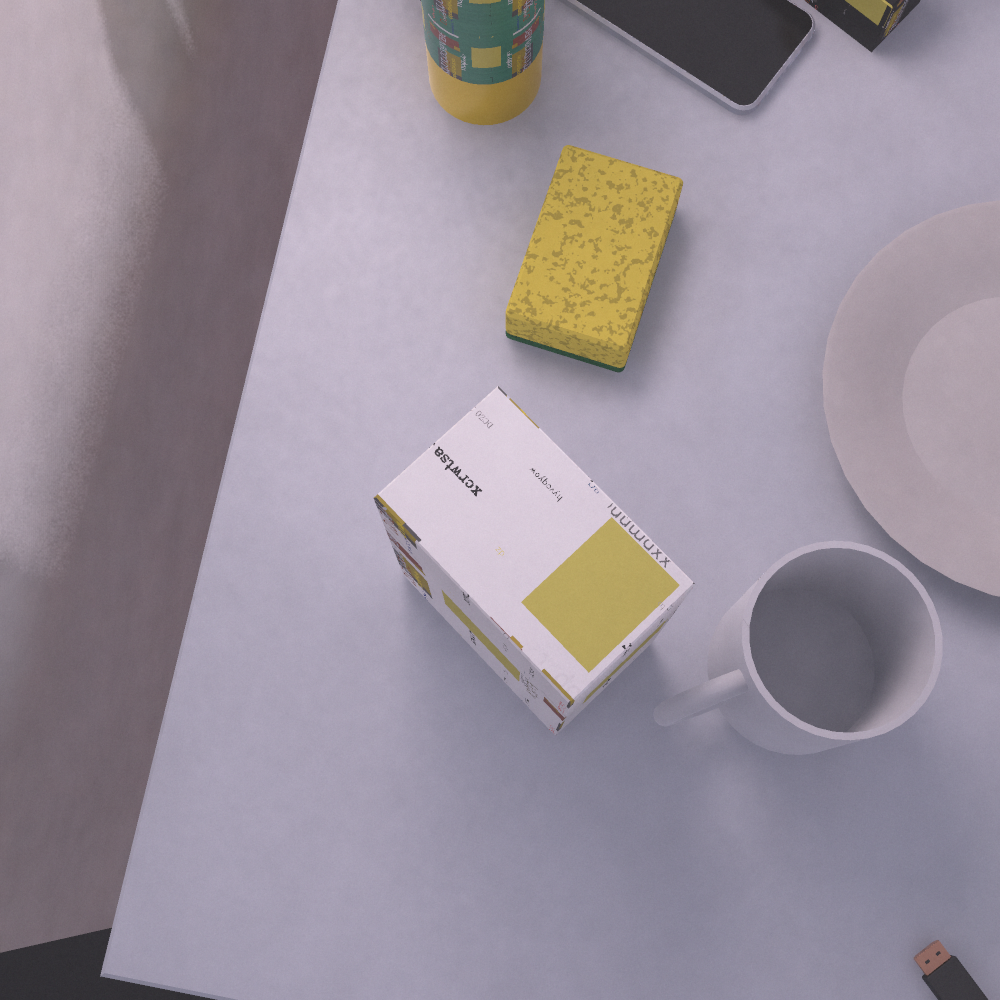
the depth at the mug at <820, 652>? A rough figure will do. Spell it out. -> sixty-five centimetres
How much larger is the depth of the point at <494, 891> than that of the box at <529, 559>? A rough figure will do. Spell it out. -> twelve centimetres
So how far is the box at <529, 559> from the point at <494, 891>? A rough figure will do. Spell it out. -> twenty centimetres
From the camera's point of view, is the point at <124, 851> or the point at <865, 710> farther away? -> the point at <124, 851>
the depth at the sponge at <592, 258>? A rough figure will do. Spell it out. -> sixty-seven centimetres
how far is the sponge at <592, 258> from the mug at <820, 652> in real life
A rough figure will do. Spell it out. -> twenty-two centimetres
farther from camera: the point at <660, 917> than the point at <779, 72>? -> no
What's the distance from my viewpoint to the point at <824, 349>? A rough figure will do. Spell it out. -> sixty-nine centimetres
